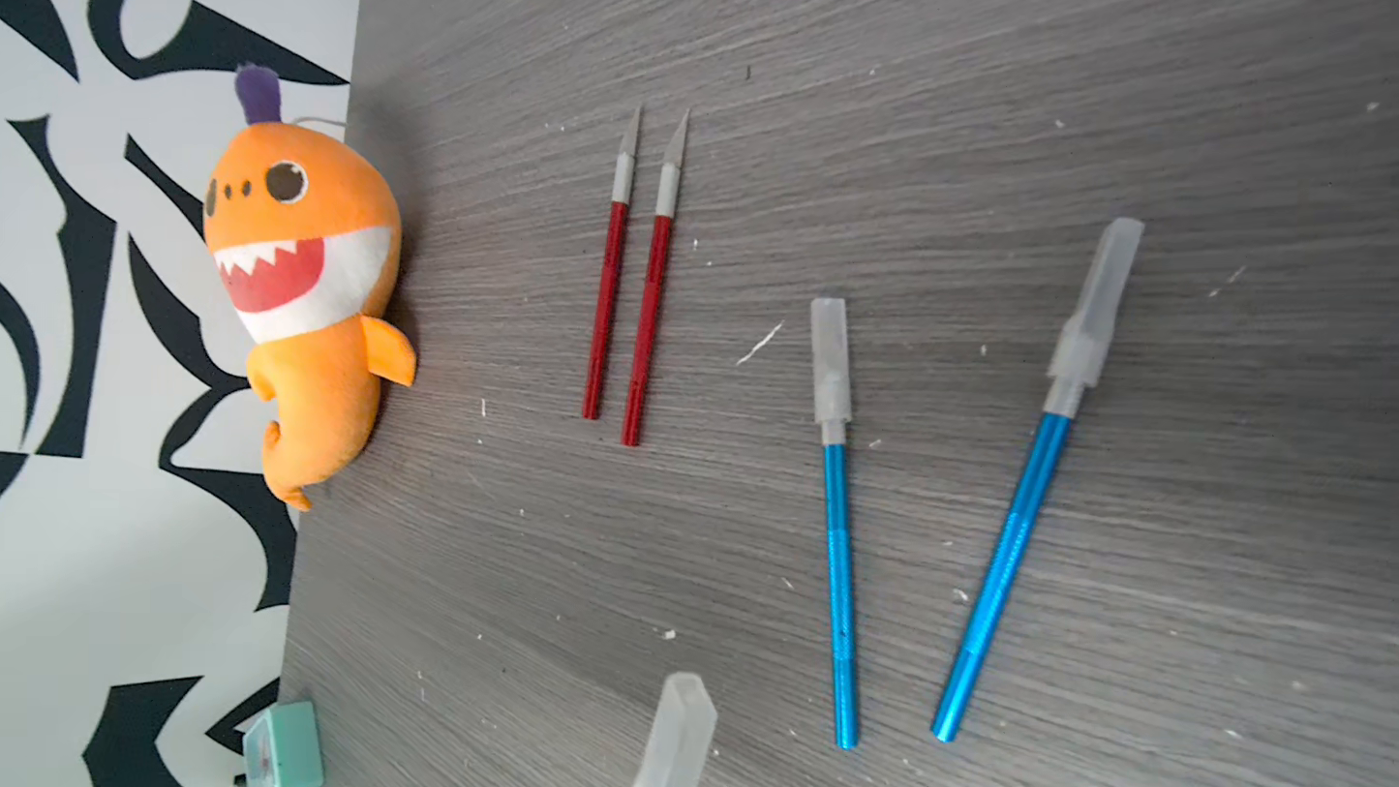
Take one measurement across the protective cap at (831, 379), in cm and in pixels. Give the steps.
Physical span ≈ 4.8 cm
Opposite edges: (828, 299), (834, 444)
Span in the image = √((834 − 828)² + (444 − 299)²) = 145 px
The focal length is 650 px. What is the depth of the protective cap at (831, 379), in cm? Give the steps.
Distance from the camera = focal length × physical span ÷ span in the image = 650 × 4.8 ÷ 145 = 21.5 cm
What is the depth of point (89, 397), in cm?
48.4
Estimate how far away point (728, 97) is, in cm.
27.5
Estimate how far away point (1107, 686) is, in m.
0.18
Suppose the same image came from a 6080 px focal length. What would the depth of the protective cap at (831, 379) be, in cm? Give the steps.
Distance from the camera = focal length × physical span ÷ span in the image = 6080 × 4.8 ÷ 145 = 201.3 cm
